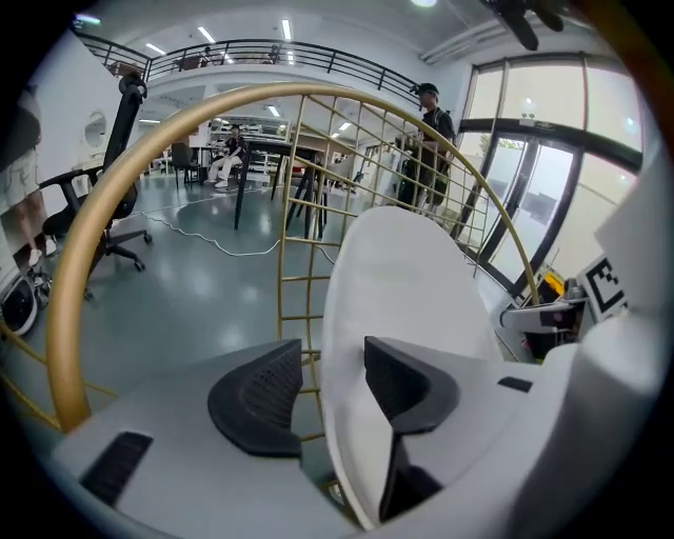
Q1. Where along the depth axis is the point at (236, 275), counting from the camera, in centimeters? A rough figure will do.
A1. 80cm.

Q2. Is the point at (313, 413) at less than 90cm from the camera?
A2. Yes.

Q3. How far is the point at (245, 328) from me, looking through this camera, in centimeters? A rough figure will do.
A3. 58cm.

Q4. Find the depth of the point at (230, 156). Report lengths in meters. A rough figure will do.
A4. 2.30m.

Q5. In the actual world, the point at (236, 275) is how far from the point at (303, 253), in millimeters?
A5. 521mm.

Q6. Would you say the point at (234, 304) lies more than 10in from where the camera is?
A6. Yes.

